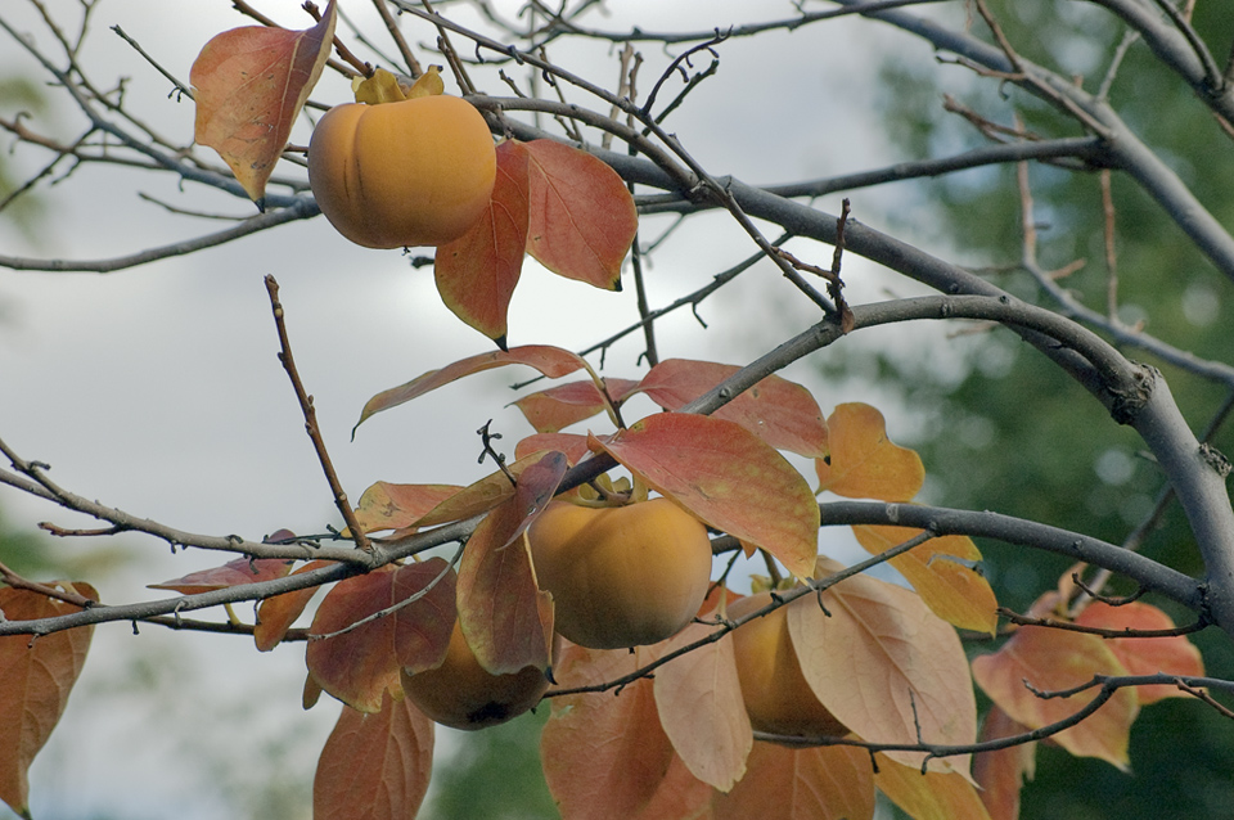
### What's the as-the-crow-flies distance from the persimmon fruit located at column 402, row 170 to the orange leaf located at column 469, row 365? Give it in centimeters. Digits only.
8.9

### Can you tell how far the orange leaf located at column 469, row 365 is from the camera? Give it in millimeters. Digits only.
635

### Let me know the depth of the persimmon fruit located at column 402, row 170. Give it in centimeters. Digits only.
58.8

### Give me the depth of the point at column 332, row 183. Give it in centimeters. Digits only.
59.5

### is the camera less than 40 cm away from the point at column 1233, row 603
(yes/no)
No

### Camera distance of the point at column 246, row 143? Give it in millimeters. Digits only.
573

